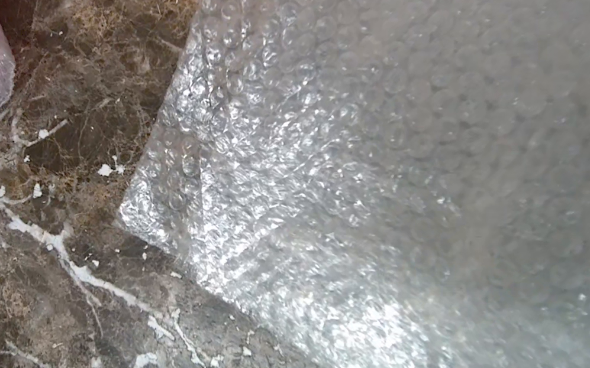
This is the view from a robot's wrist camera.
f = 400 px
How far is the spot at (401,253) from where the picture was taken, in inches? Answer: ~7 in
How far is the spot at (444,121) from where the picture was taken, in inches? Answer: ~7 in
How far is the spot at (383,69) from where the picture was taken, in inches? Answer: ~8 in
